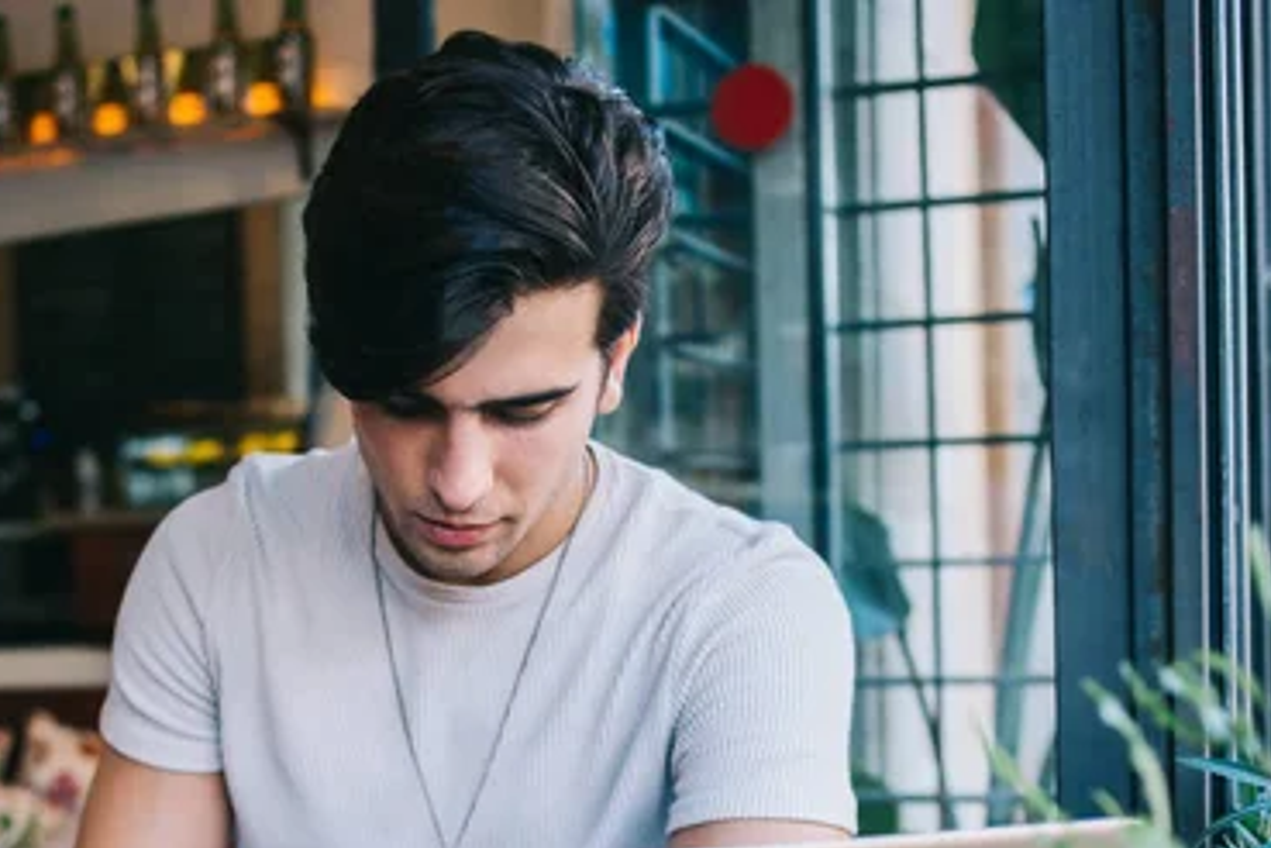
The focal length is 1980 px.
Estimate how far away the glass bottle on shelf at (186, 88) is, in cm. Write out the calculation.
Endpoints: (188, 50), (188, 128)
Physical size ≈ 17.5 cm
Apparent size = 128 - 50 = 78 px
Distance from the camera = focal length * physical size / apparent size = 1980 * 17.5 / 78 = 444.2 cm
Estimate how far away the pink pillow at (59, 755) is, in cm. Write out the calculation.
Endpoints: (22, 733), (97, 766)
Physical size ≈ 17.3 cm
Apparent size = sqrt((97 - 22)^2 + (766 - 733)^2) = 82 px
Distance from the camera = focal length * physical size / apparent size = 1980 * 17.3 / 82 = 417.7 cm
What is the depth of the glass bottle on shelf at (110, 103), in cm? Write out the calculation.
Endpoints: (110, 58), (110, 138)
Physical size ≈ 18.4 cm
Apparent size = 138 - 58 = 80 px
Distance from the camera = focal length * physical size / apparent size = 1980 * 18.4 / 80 = 455.4 cm
